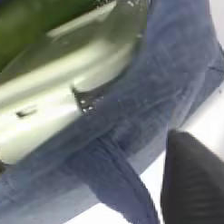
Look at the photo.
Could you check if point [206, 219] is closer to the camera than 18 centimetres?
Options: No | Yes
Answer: Yes
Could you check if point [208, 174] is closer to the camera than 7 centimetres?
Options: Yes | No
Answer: No
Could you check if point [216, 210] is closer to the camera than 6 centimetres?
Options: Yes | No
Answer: No
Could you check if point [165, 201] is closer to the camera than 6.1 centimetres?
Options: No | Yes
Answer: No
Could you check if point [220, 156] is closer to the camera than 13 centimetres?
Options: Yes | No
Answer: No
